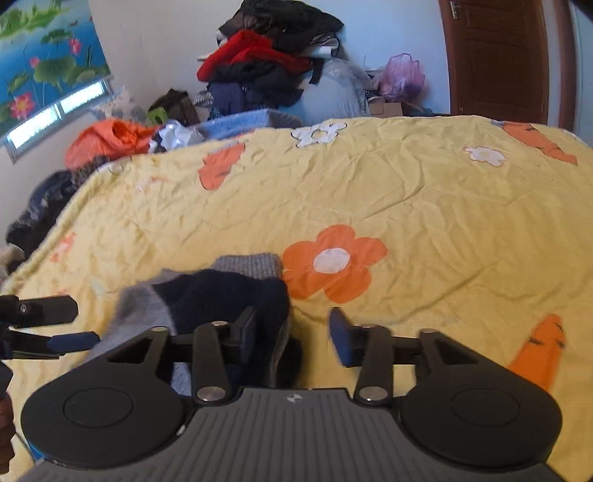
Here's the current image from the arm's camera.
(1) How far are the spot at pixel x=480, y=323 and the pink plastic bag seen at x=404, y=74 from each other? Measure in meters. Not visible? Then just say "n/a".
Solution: about 1.76 m
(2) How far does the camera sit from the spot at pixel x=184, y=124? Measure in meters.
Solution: about 2.15 m
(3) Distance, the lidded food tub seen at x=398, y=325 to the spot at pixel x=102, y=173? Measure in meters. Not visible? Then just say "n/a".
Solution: n/a
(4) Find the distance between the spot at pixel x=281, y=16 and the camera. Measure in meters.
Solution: about 1.23 m
